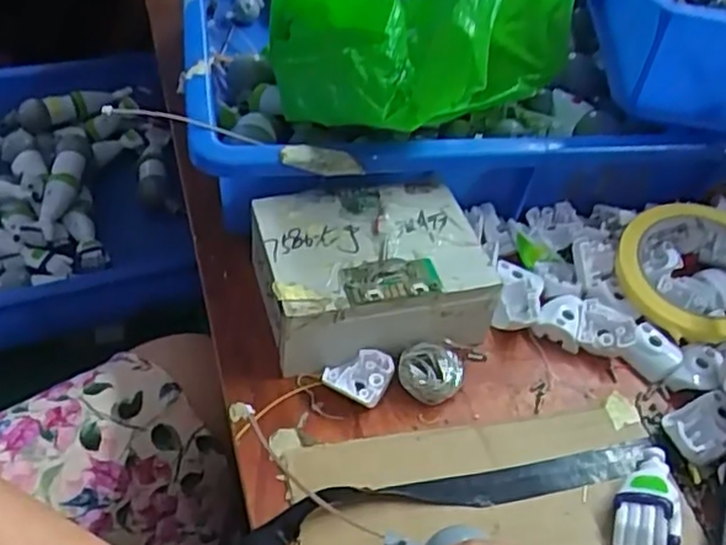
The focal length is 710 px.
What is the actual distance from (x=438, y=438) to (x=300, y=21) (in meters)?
0.295

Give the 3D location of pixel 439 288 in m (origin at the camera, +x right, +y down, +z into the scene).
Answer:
(0.040, 0.008, 0.375)

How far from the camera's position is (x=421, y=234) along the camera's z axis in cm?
40.9

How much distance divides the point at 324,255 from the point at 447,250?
0.069m

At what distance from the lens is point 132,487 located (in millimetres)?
419

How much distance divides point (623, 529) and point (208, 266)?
0.273 metres

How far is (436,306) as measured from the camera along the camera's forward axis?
1.251ft

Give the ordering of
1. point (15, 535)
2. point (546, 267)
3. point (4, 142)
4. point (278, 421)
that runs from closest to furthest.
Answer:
point (15, 535) < point (278, 421) < point (546, 267) < point (4, 142)

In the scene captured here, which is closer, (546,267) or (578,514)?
(578,514)

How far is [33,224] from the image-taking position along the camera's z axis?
0.706 metres

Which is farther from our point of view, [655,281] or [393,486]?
[655,281]

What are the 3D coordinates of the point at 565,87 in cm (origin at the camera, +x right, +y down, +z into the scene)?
(14.3, -13.1, 50.5)

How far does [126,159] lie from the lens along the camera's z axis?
84.4cm

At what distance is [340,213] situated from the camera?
16.19 inches

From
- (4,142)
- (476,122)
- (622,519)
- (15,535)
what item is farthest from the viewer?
(4,142)

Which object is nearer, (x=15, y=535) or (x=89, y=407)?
(x=15, y=535)

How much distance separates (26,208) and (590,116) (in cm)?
55.2

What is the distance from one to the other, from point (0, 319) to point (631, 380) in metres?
0.494

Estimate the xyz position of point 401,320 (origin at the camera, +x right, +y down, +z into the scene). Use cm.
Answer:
(2.1, 2.6, 38.1)

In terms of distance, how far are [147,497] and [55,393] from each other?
0.083 metres

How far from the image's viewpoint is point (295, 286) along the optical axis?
0.366 m

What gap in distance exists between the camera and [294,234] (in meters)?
0.395

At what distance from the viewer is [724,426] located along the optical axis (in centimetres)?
37.7
